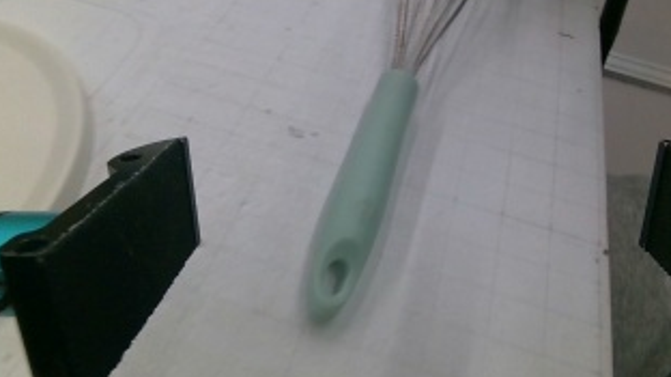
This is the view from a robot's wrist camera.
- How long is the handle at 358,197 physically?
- 124 mm
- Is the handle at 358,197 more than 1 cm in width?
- yes
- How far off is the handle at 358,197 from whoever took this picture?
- 199 mm
